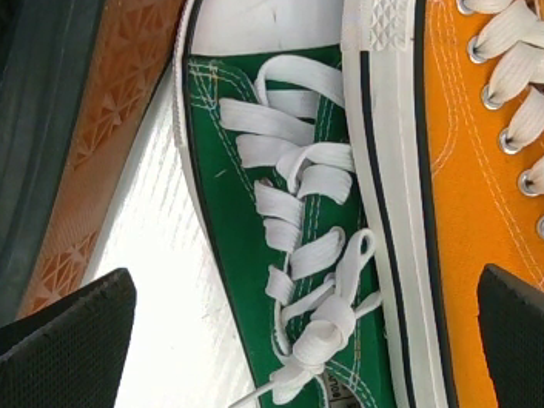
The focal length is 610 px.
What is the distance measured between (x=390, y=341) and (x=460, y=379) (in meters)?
0.030

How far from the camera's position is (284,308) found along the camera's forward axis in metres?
0.215

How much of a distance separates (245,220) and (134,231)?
6.6cm

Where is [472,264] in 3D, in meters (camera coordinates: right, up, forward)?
(0.071, -0.021, 0.210)

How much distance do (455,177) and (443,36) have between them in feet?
0.157

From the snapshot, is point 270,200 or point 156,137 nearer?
point 270,200

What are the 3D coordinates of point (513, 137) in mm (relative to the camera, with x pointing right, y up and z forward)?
(85, 23, 207)

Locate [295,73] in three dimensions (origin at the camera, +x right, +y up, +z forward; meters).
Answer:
(0.009, 0.048, 0.221)

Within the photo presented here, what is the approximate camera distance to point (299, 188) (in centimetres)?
21.9

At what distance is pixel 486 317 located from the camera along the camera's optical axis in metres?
0.139

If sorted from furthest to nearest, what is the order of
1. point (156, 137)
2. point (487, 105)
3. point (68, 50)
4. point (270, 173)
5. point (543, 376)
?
point (156, 137), point (270, 173), point (487, 105), point (68, 50), point (543, 376)

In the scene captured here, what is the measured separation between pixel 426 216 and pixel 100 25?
0.399 feet

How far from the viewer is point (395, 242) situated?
217 mm

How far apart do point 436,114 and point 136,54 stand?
107 millimetres

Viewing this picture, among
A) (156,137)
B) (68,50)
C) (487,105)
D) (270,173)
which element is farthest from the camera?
(156,137)

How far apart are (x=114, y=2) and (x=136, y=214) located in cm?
11.4

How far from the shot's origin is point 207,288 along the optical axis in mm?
281

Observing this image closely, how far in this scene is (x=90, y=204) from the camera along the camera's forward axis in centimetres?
23.8

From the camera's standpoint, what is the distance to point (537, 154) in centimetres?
20.7

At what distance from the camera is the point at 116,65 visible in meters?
0.204

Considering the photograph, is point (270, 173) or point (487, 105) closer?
point (487, 105)

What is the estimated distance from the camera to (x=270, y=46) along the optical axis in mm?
227

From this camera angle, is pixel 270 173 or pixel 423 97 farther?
pixel 270 173
